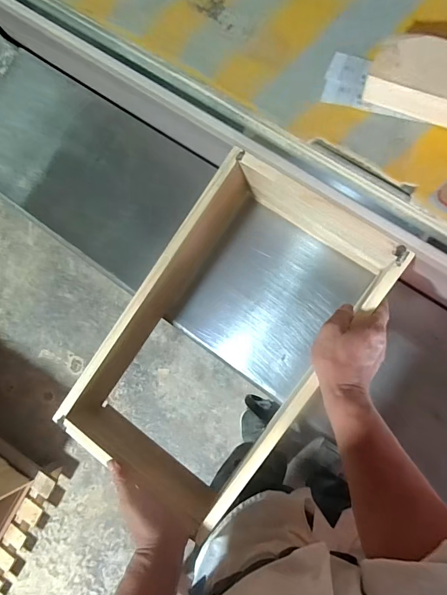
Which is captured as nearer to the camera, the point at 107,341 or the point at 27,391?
the point at 107,341

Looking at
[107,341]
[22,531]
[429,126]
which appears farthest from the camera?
[22,531]

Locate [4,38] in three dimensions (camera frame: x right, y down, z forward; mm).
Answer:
(-419, -491, 746)

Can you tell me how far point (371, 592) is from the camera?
26.8 cm

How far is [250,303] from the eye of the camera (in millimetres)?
593

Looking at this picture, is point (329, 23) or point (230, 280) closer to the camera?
point (329, 23)

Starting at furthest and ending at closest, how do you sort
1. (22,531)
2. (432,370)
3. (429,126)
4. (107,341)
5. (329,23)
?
1. (22,531)
2. (432,370)
3. (107,341)
4. (329,23)
5. (429,126)

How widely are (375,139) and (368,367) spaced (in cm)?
23.1

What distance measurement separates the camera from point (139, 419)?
146.6cm

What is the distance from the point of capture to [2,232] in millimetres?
1676

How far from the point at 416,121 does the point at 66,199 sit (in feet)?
1.826

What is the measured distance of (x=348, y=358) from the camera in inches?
14.78

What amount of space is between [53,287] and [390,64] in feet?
5.101

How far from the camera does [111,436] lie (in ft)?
1.731

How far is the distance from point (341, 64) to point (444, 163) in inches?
5.54

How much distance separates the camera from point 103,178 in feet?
2.163

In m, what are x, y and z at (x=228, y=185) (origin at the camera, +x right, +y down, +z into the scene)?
(0.008, -0.148, 0.500)

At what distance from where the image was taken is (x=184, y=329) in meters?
0.592

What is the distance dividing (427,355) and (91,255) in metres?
0.588

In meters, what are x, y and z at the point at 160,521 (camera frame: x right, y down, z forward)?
(-0.078, 0.277, 0.420)

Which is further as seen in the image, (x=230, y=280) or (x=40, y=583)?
(x=40, y=583)

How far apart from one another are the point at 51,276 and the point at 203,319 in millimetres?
1234

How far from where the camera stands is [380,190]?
1.173 feet
